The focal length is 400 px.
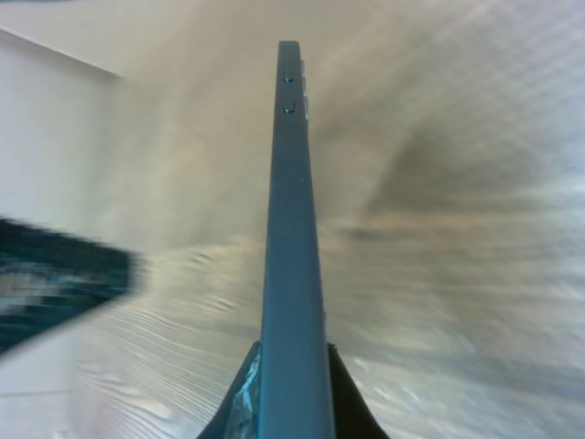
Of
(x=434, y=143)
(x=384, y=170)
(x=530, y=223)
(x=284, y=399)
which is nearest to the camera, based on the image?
(x=284, y=399)

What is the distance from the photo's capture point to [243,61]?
0.38 meters

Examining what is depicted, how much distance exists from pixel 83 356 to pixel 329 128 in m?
0.66

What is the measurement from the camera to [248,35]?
0.38 meters

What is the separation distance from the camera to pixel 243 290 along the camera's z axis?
323 mm

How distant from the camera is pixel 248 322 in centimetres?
31.0

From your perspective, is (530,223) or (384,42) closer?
(530,223)

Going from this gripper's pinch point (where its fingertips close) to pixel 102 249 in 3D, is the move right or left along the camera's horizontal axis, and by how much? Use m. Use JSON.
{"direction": "left", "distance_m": 0.071}

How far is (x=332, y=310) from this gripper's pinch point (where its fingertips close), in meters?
0.15

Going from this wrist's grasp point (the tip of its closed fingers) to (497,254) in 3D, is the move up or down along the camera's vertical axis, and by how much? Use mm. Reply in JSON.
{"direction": "up", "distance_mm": 19}

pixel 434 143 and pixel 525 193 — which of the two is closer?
pixel 525 193

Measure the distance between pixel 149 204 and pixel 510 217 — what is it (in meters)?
0.47

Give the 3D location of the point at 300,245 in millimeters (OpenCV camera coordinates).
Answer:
(2, 5, 81)

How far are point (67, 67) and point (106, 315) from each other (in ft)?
1.61

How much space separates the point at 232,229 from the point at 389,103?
0.599 ft

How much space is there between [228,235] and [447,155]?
21.5cm

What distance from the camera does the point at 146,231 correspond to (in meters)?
0.53

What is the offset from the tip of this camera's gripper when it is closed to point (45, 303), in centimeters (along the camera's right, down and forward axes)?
(-8.4, -0.7, 3.7)

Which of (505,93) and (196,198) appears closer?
(505,93)

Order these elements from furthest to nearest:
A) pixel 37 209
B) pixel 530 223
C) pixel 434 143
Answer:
1. pixel 37 209
2. pixel 434 143
3. pixel 530 223

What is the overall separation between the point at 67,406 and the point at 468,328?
2.688 feet

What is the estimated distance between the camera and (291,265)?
0.08 metres

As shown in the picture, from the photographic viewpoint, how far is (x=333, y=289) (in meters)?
0.24

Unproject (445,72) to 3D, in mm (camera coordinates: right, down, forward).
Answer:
(79, -76, 200)

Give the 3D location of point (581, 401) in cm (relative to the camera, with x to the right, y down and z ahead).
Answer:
(10.3, 6.5, 13.6)

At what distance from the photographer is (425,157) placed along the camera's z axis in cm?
20.3

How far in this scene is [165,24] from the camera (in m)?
0.60
